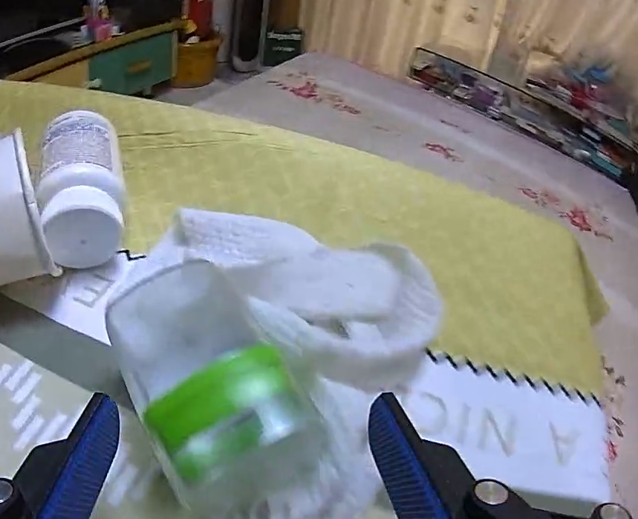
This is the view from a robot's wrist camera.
how far between the spot at pixel [264, 292] and the spot at pixel [205, 488]
(A) 0.8 centimeters
(B) 3.6 centimeters
(C) 1.7 centimeters
(D) 7.9 centimeters
Answer: D
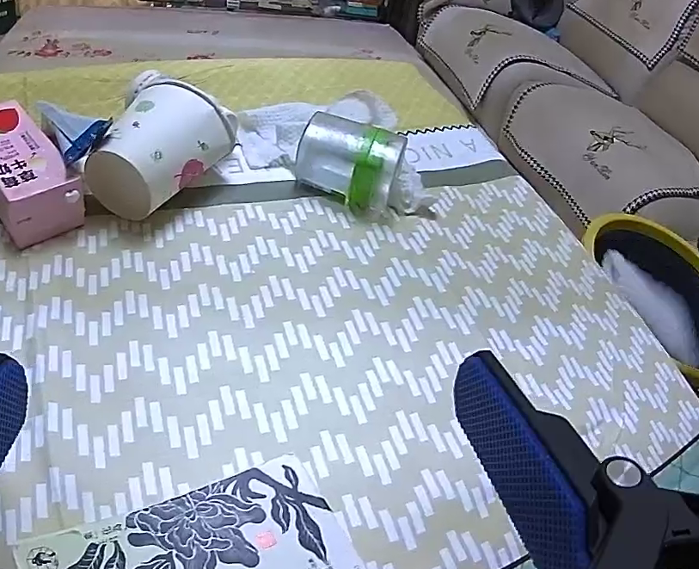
how far between the spot at pixel [662, 166] and the spot at pixel [610, 309]
(A) 109.6 centimeters
(B) 77.3 centimeters
Answer: A
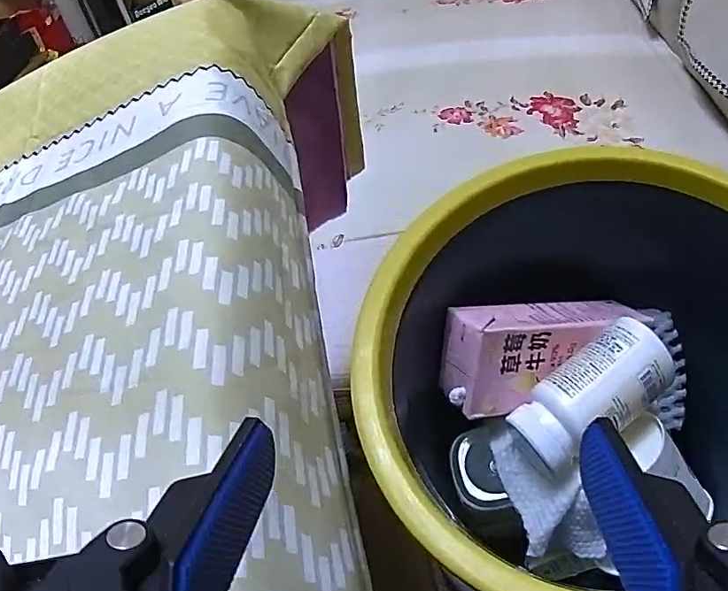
how far between the spot at pixel [691, 305] and the spot at pixel [607, 495]
(A) 42.4 centimeters
(B) 25.0 centimeters
(C) 14.7 centimeters
Answer: B
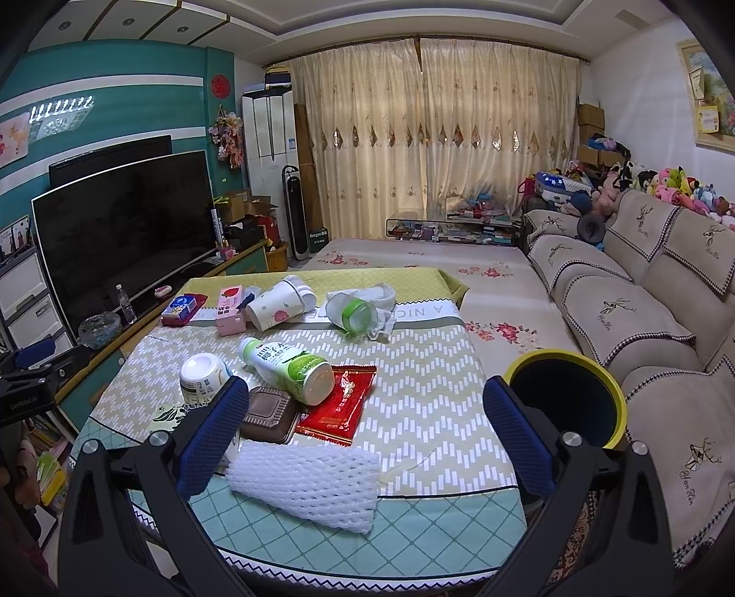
how far between the spot at pixel [328, 73] and the spot at pixel [391, 256]
(A) 218.4 centimeters
(B) 108.5 centimeters
(C) 439.9 centimeters
Answer: A
